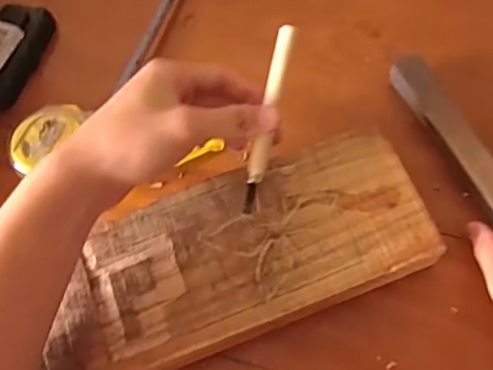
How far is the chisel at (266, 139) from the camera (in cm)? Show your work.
Endpoints: (289, 24), (245, 214)
Real size ≈ 13.2 cm
Size in the image = √((289 - 245)² + (214 - 24)²) = 195 px
Focal length ≈ 540 px
Depth = focal length · real size / size in the image = 540 · 13.2 / 195 = 36.6 cm
